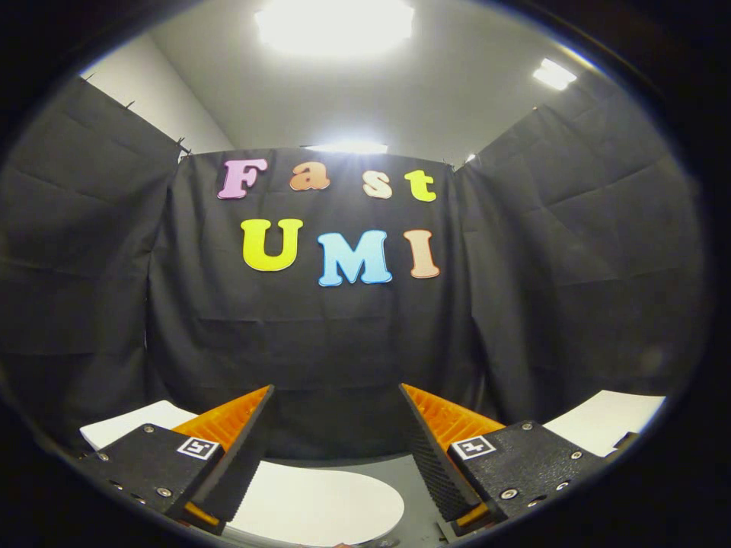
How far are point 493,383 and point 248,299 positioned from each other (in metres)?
1.240

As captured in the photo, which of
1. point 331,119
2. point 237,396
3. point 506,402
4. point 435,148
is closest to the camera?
point 506,402

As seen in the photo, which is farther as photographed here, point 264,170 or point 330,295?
point 264,170

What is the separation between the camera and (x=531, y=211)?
3.024 ft

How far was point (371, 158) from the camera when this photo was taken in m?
1.551

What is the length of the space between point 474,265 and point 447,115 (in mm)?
2431

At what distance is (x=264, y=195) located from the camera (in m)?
1.309

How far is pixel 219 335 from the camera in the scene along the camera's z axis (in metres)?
1.016

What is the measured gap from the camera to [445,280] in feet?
4.320

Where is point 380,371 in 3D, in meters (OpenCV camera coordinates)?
(0.080, 0.547, 1.136)

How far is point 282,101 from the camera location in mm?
2140

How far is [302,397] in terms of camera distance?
40.35 inches

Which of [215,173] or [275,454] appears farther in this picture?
[215,173]

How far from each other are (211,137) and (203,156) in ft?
5.472

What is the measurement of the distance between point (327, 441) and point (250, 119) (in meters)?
3.851

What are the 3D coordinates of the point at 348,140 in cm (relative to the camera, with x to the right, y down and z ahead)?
(-19.8, -215.4, 303.2)

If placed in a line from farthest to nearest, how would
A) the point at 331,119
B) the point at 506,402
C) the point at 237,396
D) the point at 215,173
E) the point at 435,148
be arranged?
1. the point at 435,148
2. the point at 331,119
3. the point at 215,173
4. the point at 237,396
5. the point at 506,402

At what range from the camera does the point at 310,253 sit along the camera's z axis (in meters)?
1.249

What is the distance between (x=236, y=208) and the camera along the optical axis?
48.63 inches

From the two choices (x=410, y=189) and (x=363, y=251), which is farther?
(x=410, y=189)

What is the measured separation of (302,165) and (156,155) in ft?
3.267

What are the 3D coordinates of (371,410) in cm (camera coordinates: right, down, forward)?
(4.3, 78.1, 107.5)

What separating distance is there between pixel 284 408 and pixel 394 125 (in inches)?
135.47
